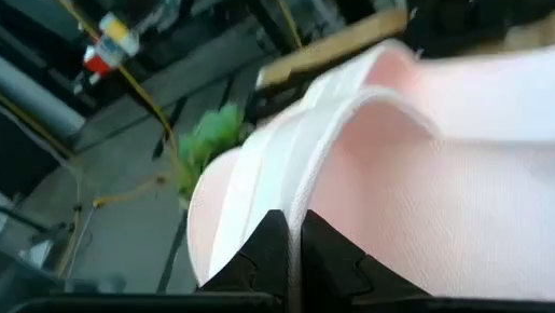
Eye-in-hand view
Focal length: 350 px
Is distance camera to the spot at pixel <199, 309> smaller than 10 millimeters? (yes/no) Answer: No
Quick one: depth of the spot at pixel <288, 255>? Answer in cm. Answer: 7.9 centimeters, roughly.
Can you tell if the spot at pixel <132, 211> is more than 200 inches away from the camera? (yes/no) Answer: No
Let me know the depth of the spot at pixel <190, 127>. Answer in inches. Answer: 118.9 inches.
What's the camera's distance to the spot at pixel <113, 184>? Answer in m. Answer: About 3.211 meters.
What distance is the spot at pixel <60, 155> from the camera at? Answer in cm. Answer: Approximately 419.0 centimeters.
